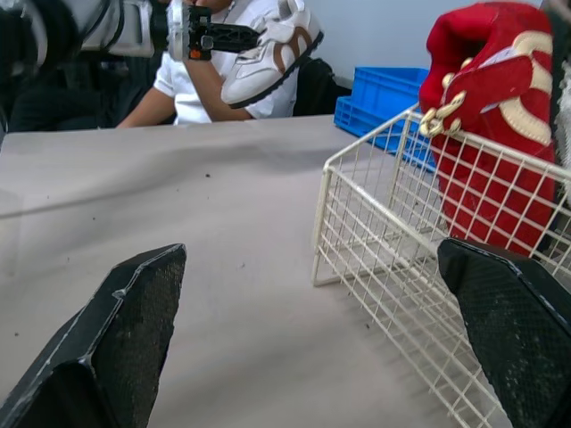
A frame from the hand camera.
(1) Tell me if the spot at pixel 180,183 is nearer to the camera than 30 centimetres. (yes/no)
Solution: No.
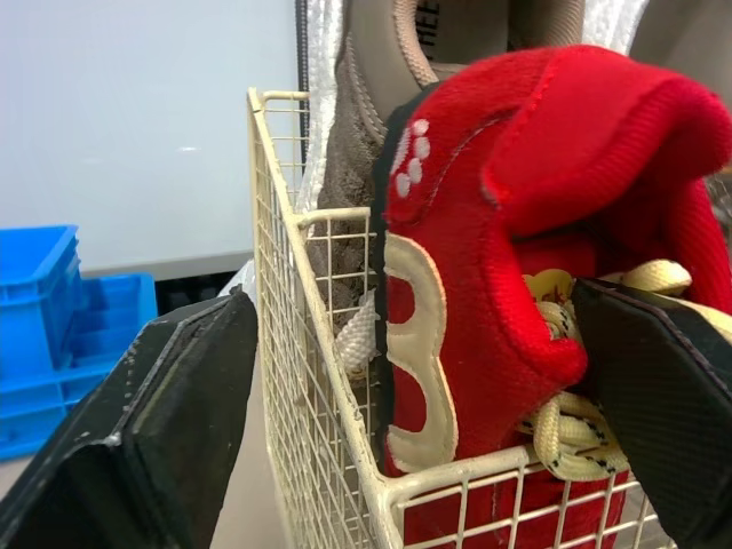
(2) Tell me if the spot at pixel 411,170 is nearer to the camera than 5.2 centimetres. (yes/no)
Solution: No.
